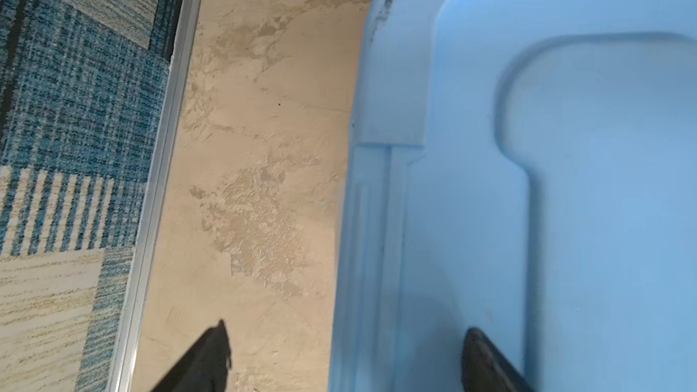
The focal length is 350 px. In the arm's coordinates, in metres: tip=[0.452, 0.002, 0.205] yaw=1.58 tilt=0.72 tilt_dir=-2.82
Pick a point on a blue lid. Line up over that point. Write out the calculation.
Blue lid: at (602, 186)
Going straight down, the gripper lands at: (348, 342)
Gap right in the picture ≈ 0.071 m
Gap up in the picture ≈ 0.040 m
Picture right, in the arm's axes = (cos(yaw), sin(yaw)) = (cos(1.58), sin(1.58)) = (-0.009, 1.000)
Picture up, in the arm's axes = (-sin(yaw), cos(yaw)) = (-1.000, -0.009)
Move = gap right · picture right + gap up · picture up = 0.071 · (-0.009, 1.000) + 0.040 · (-1.000, -0.009) = (-0.041, 0.071) m
New position = tip + move = (0.452, 0.002) + (-0.041, 0.071) = (0.411, 0.073) m
Length of the move = √((-0.041)² + 0.071²) = 0.082 m
Lined up before the move (within 0.02 m)? 0.082 ≥ 0.02, so no
